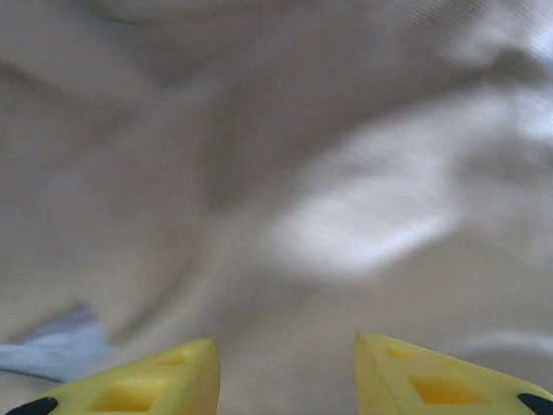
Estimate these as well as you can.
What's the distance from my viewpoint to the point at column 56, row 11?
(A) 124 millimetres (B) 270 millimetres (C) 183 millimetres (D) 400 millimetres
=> C
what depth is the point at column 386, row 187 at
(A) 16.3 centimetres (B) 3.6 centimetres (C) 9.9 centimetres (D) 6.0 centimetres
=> A
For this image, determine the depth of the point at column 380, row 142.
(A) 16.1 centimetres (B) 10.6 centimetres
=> A
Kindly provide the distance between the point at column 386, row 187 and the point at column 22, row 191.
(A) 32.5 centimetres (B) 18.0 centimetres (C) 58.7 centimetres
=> B
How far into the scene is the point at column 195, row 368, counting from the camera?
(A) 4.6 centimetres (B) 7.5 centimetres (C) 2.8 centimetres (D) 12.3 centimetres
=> B
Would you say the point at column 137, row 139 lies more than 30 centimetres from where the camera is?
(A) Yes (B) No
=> B
